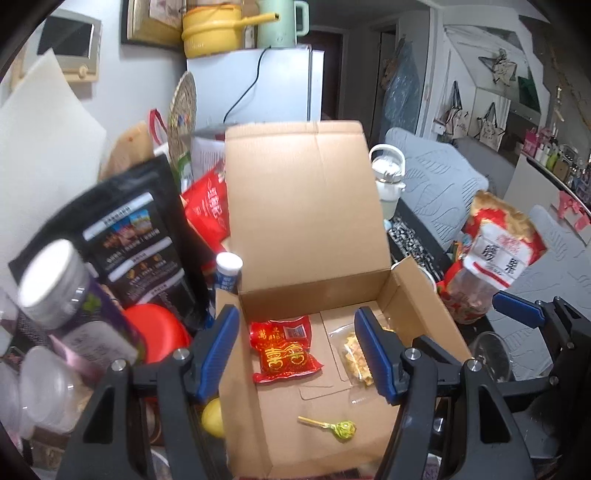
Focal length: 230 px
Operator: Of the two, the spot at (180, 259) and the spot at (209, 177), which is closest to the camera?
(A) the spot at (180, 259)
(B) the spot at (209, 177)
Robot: A
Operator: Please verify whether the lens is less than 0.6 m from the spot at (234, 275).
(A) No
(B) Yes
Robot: B
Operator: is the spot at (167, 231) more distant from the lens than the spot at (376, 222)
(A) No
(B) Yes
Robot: A
